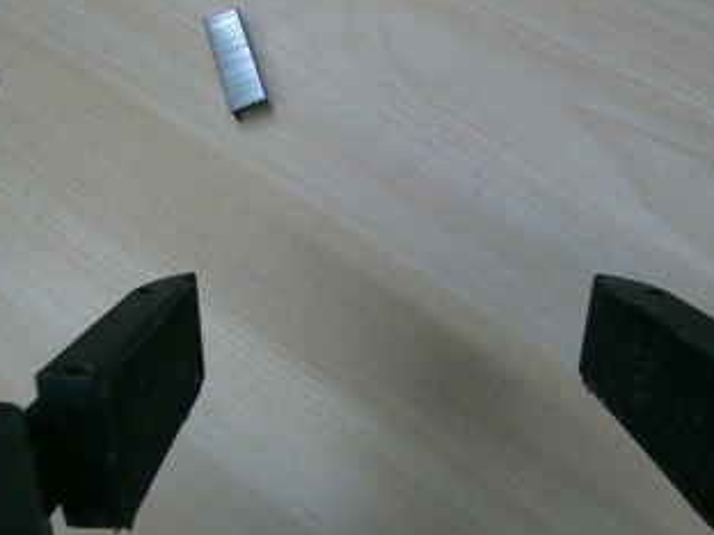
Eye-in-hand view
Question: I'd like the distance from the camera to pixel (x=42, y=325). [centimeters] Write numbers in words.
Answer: sixteen centimetres

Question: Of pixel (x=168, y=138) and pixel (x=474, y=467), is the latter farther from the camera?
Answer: no

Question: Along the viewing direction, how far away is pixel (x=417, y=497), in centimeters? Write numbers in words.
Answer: fourteen centimetres

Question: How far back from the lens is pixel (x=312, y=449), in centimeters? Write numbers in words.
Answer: fifteen centimetres

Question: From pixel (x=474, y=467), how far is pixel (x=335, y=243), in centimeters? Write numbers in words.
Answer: eight centimetres

